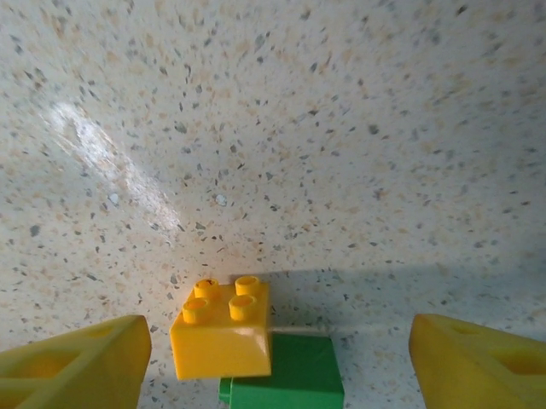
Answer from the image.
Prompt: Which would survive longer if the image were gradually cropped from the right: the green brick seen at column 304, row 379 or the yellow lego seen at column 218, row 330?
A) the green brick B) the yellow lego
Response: B

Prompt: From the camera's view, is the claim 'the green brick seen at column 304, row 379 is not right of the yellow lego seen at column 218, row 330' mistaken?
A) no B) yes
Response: B

